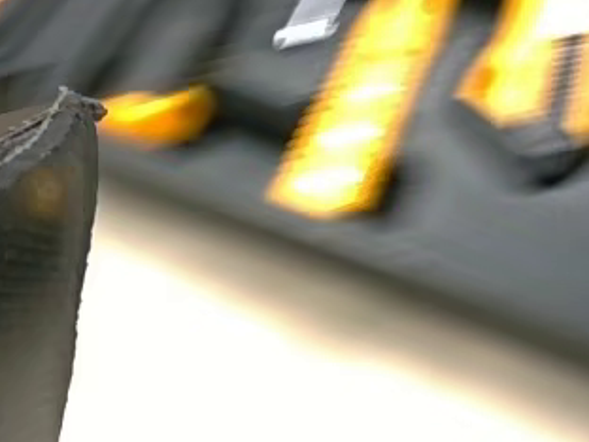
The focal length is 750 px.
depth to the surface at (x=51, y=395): 7.8 cm
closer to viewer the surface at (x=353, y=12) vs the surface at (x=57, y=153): the surface at (x=57, y=153)
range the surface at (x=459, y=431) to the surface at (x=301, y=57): 10.4 cm
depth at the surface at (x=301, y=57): 20.2 cm
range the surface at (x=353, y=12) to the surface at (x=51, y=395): 16.0 cm
